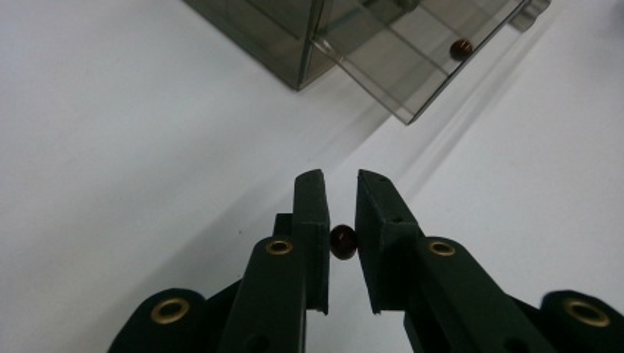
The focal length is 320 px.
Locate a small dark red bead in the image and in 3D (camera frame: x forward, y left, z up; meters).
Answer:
(342, 241), at (0.097, -0.009, -0.020)

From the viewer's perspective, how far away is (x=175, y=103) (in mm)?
171

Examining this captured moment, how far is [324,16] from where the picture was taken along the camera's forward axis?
0.143 metres

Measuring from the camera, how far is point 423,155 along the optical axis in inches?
7.36

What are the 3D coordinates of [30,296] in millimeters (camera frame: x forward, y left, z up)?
(123, 109, -46)

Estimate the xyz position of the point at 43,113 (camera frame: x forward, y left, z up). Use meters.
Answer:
(0.155, 0.132, 0.031)

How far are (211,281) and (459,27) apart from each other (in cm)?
24.7

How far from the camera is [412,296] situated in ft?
0.242

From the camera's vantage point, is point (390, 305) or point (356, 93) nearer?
point (390, 305)

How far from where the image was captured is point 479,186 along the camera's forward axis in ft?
0.605

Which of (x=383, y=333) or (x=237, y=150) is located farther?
(x=237, y=150)

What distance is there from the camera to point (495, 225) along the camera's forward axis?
6.87 inches

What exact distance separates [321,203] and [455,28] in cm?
22.3

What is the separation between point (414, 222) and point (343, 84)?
141 millimetres

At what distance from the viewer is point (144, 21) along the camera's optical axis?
19.3cm

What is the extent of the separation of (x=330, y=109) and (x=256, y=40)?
0.186 ft

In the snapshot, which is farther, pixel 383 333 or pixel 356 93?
pixel 356 93

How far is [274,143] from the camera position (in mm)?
172
